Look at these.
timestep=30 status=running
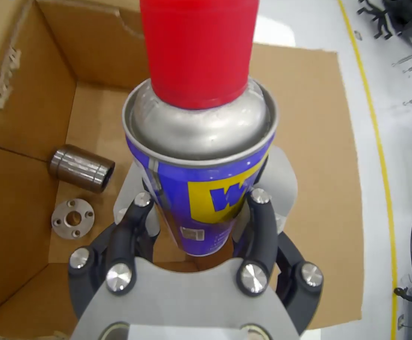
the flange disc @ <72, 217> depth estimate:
10 in
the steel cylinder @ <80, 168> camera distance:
9 in
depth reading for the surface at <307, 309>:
3 in
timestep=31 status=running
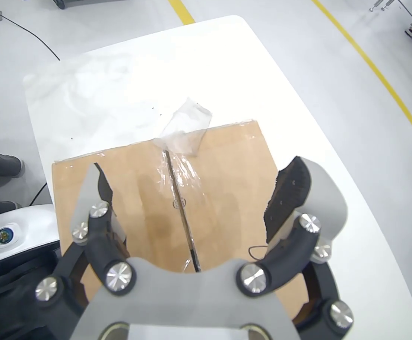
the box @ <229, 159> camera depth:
8 in
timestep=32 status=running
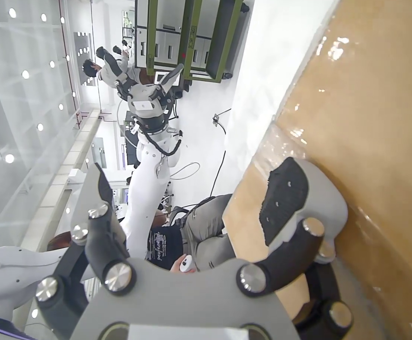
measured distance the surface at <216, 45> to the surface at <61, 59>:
257 in
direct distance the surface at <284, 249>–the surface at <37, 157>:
253 in
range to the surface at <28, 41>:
145 in
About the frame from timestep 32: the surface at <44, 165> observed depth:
181 in
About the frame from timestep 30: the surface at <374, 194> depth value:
62 in
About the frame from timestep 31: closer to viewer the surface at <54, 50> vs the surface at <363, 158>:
the surface at <54, 50>
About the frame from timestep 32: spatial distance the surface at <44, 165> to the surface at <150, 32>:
219 in
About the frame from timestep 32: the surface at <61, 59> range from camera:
197 in
